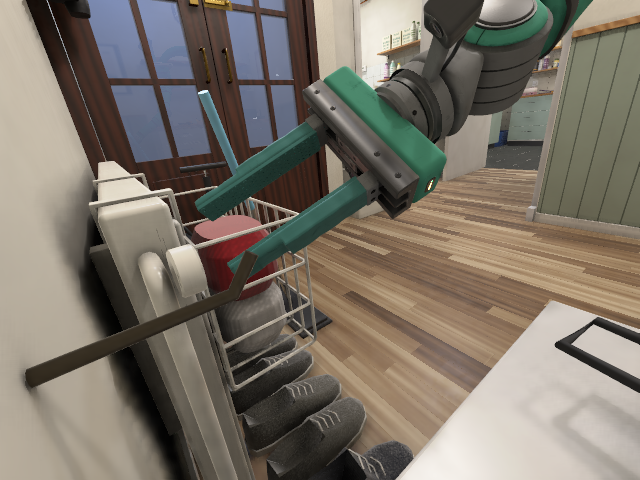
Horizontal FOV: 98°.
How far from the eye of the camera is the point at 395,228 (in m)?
1.938

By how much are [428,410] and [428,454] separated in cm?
71.2

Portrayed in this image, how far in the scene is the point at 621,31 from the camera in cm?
132.2

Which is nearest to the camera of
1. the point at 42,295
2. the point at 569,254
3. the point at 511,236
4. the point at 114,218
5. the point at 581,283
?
the point at 42,295

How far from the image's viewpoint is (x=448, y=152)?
2990 mm

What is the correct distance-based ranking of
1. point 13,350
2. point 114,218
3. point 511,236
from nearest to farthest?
point 13,350 → point 114,218 → point 511,236

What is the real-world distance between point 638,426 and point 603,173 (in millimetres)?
1988

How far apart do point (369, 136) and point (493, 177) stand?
3.494m

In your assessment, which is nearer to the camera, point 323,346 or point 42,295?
point 42,295

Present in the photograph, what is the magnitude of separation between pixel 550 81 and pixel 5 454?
23.229ft

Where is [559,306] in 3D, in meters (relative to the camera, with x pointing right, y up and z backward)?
(0.193, -0.054, -0.226)

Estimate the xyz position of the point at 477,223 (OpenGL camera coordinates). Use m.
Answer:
(1.057, 0.111, -1.884)

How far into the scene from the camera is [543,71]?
5000mm

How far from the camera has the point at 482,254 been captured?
4.836 ft

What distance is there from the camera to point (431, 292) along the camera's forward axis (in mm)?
1201

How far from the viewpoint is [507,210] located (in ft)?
6.781

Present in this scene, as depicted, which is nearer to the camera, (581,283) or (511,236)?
(581,283)

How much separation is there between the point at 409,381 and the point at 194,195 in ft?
4.434

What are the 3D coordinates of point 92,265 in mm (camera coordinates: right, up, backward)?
(-287, -32, -355)

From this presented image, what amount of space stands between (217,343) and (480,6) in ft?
1.244

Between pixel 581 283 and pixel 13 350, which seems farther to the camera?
pixel 581 283

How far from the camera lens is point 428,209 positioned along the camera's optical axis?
2.260 meters

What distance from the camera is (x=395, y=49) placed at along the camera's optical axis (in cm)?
388.3
